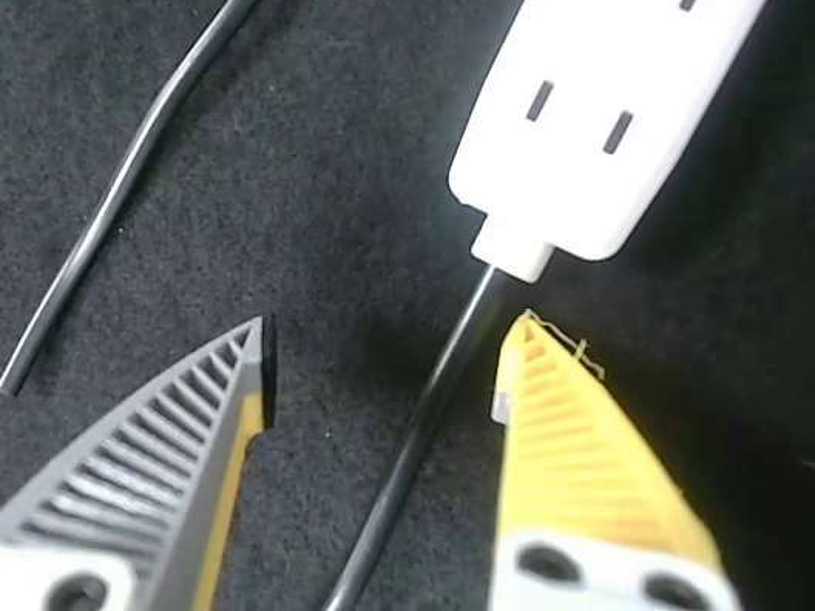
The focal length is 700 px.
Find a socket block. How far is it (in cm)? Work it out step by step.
Position in the image: (615, 73)
Endpoints: (503, 40), (691, 134)
Size in the image = sqrt((691 - 503)^2 + (134 - 40)^2) = 210 px
True size ≈ 3.0 cm
Distance from the camera = focal length * true size / size in the image = 700 * 3.0 / 210 = 10.0 cm
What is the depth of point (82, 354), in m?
0.15
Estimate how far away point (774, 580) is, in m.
0.11
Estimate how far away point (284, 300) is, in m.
0.14
